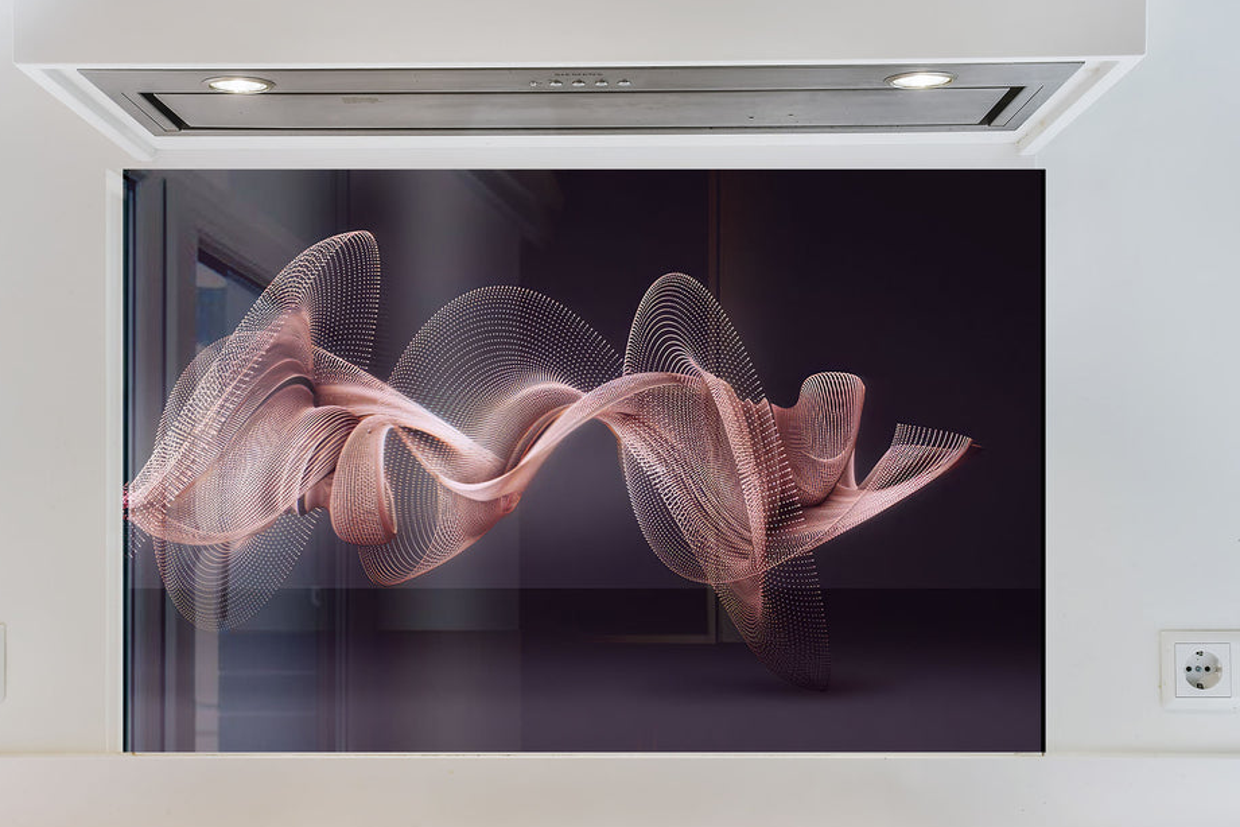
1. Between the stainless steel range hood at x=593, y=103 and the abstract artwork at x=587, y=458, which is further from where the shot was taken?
The abstract artwork
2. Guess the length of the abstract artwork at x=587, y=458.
0.94 m
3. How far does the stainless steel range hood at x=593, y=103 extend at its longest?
0.85 m
